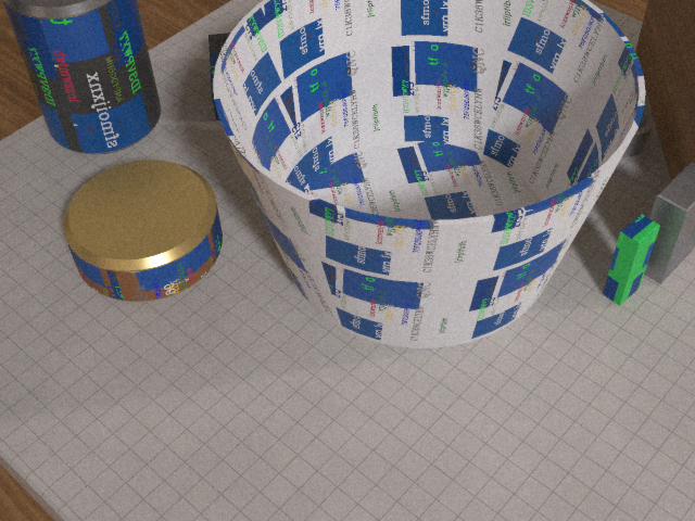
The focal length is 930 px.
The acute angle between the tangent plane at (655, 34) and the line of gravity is 0°.
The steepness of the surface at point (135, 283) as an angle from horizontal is 90°.
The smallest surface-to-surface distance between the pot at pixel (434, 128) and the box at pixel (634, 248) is 0.02 m.
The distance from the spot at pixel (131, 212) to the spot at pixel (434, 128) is 0.19 m.
